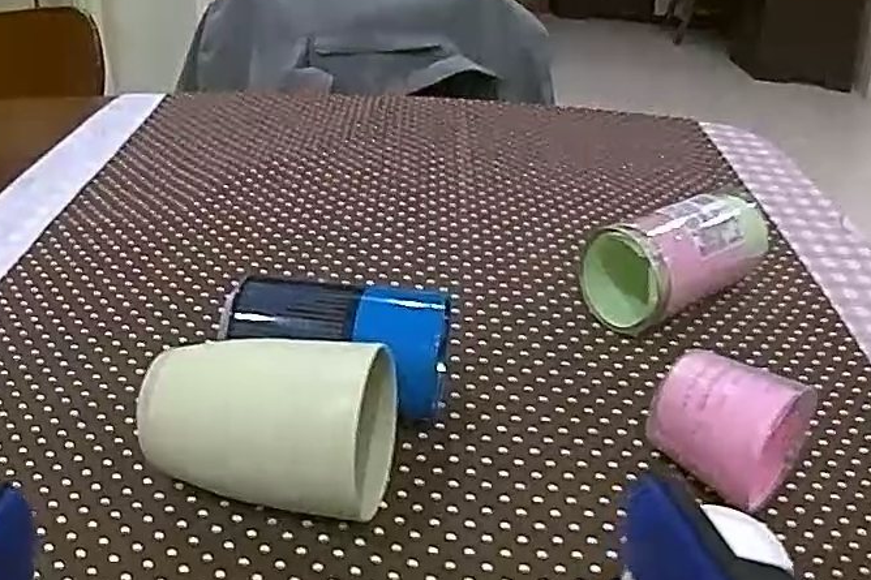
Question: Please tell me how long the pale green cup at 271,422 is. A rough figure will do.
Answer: 0.12 metres

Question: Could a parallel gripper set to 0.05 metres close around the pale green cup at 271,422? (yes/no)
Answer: no

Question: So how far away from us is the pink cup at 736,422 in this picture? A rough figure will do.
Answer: 0.33 metres

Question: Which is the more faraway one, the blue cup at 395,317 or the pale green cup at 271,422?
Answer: the blue cup

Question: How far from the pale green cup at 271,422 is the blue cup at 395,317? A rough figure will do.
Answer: 0.09 metres

